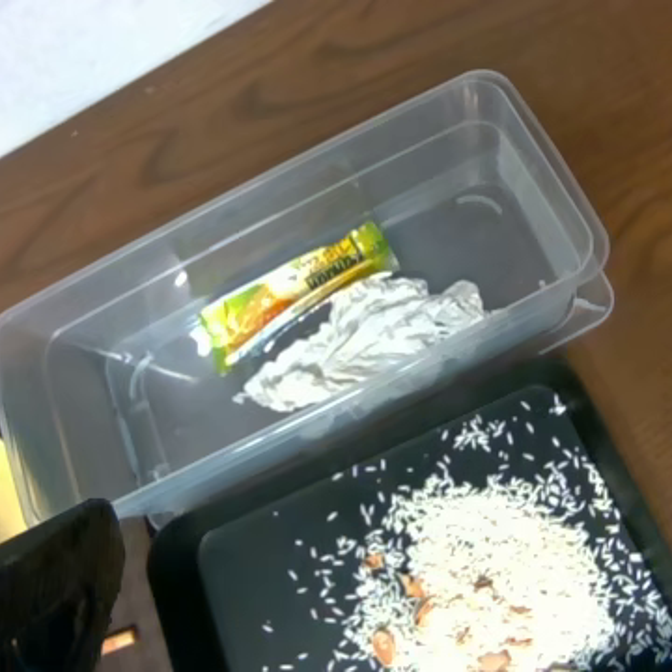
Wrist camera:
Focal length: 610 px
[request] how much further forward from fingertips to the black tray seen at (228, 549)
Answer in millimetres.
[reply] approximately 214 millimeters
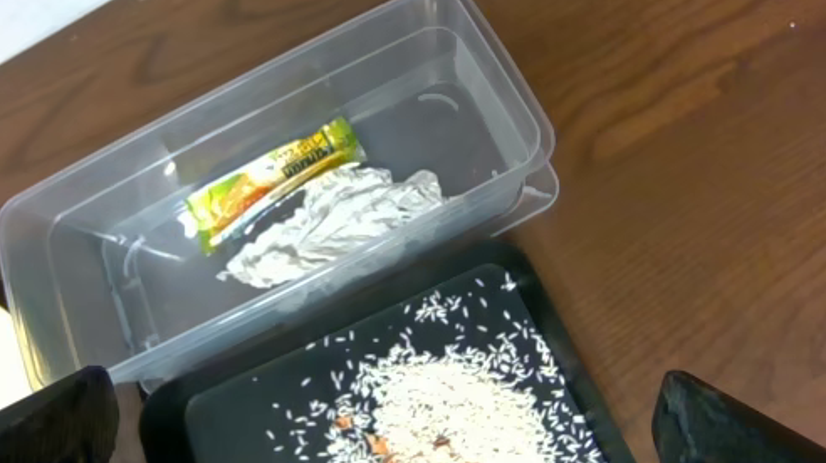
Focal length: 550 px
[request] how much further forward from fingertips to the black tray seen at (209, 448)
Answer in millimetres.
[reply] approximately 199 millimeters
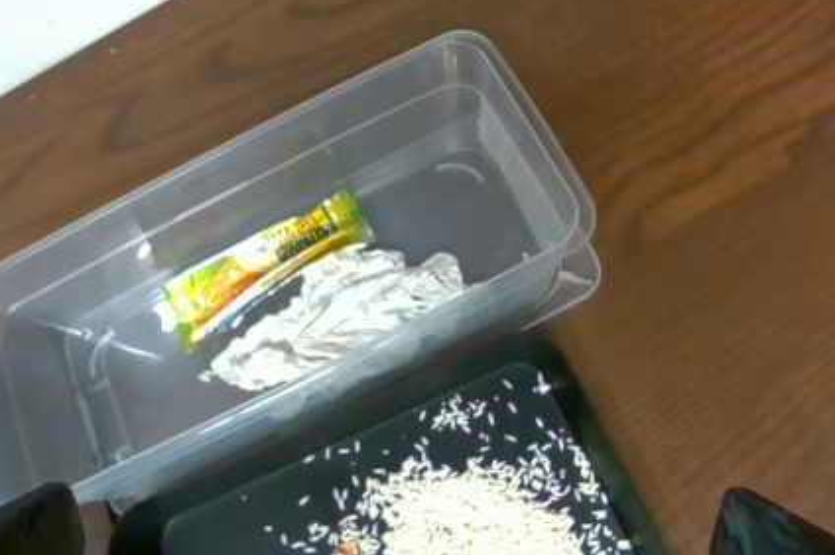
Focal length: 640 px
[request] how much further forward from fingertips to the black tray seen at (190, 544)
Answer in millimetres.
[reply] approximately 211 millimeters
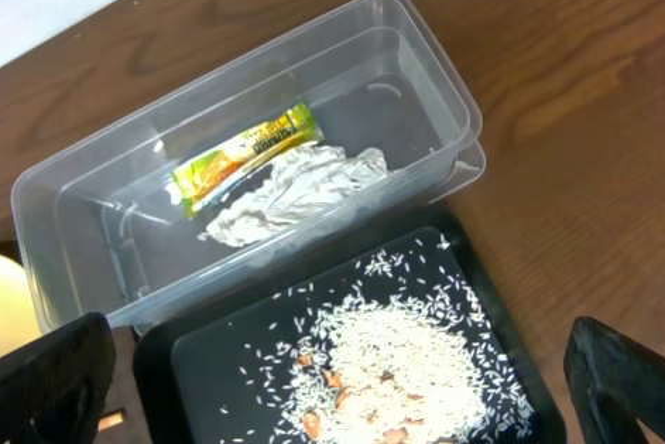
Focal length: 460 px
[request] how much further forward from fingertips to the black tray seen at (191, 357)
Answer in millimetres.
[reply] approximately 211 millimeters
